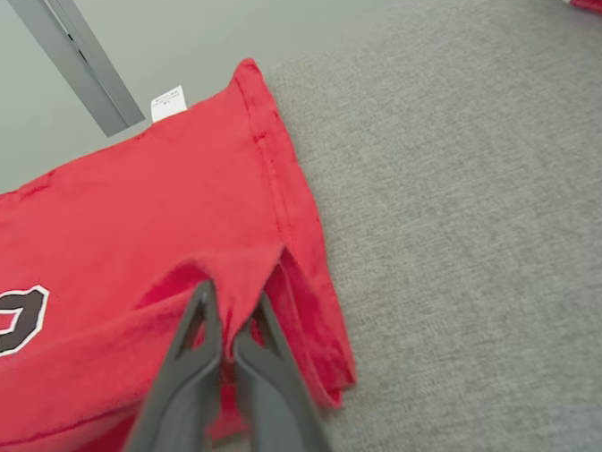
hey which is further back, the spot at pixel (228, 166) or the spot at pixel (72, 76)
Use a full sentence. Given the spot at pixel (228, 166) and the spot at pixel (72, 76), the farther one from the lens is the spot at pixel (72, 76).
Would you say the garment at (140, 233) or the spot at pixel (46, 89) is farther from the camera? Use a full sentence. Given the garment at (140, 233) and the spot at pixel (46, 89), the farther one from the lens is the spot at pixel (46, 89).
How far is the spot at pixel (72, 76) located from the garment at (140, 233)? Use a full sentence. As the crow flies, the spot at pixel (72, 76) to the garment at (140, 233) is 51.0 cm.
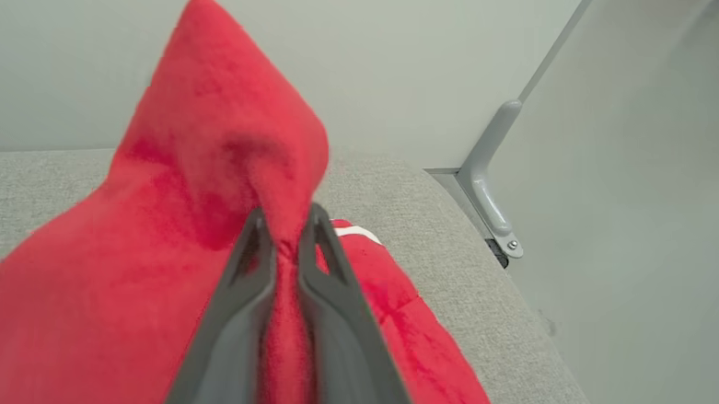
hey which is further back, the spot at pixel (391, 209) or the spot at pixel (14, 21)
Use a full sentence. Given the spot at pixel (391, 209) and the spot at pixel (14, 21), the farther one from the lens is the spot at pixel (14, 21).
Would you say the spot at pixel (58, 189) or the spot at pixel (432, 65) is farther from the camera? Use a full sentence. Given the spot at pixel (58, 189) and the spot at pixel (432, 65), the farther one from the lens is the spot at pixel (432, 65).
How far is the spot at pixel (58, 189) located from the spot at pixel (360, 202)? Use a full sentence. As the crow flies, the spot at pixel (58, 189) to the spot at pixel (360, 202) is 21.5 cm.
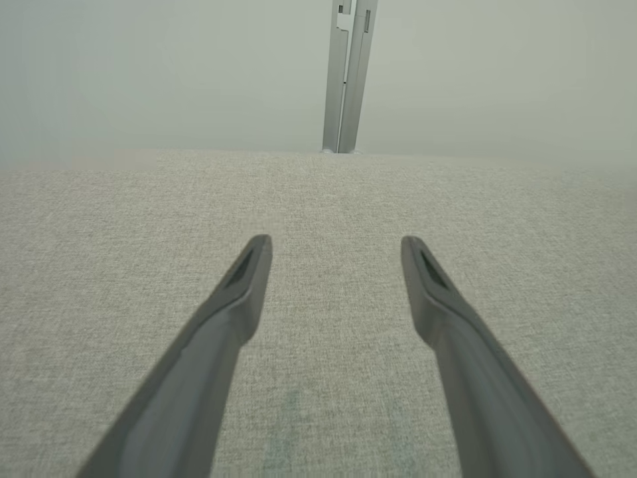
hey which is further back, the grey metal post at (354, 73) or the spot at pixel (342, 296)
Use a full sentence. Given the grey metal post at (354, 73) and the spot at pixel (342, 296), the farther one from the lens is the grey metal post at (354, 73).
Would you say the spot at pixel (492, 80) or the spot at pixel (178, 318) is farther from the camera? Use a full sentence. Given the spot at pixel (492, 80) and the spot at pixel (178, 318), the farther one from the lens is the spot at pixel (492, 80).
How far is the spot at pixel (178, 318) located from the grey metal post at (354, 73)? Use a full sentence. As the crow flies, the spot at pixel (178, 318) to the grey metal post at (354, 73) is 57.3 cm.
